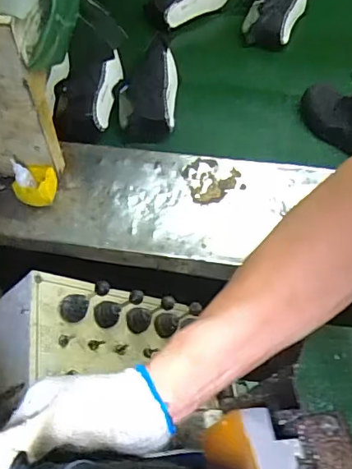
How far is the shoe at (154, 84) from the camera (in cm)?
110.2
